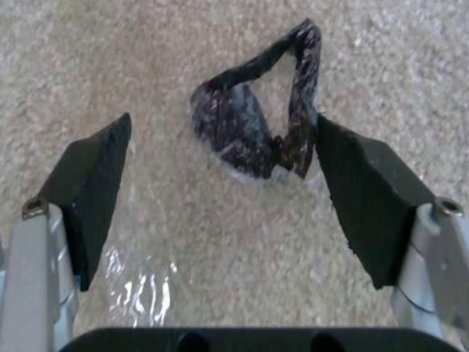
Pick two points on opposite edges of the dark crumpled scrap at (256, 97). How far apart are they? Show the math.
Physical size: about 5.4 cm
Edges: (192, 94), (314, 100)
Size in pixels = sqrt((314 - 192)^2 + (100 - 94)^2) = 122 px
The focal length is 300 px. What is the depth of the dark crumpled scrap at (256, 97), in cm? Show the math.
Distance = focal length * physical size / size in pixels = 300 * 5.4 / 122 = 13.3 cm
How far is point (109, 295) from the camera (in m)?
0.135
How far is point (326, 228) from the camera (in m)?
0.127
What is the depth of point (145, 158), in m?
0.138
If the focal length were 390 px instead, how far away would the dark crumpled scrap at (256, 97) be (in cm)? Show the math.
Distance = focal length * physical size / size in pixels = 390 * 5.4 / 122 = 17.3 cm
